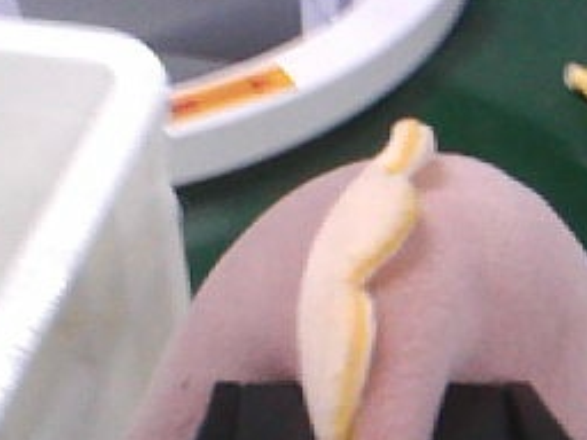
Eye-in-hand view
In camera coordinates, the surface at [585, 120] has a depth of 643 mm.
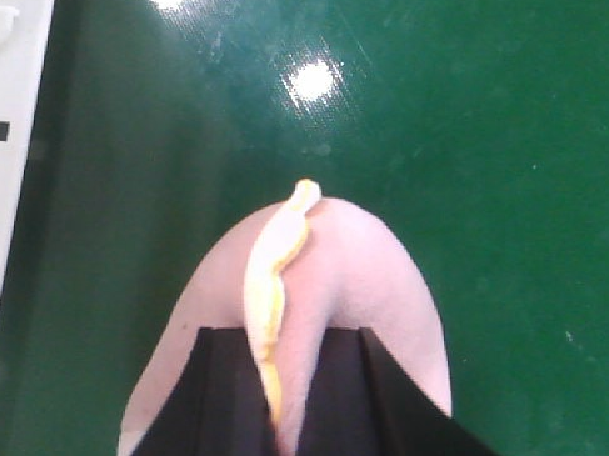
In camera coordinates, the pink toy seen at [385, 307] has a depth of 130 mm.
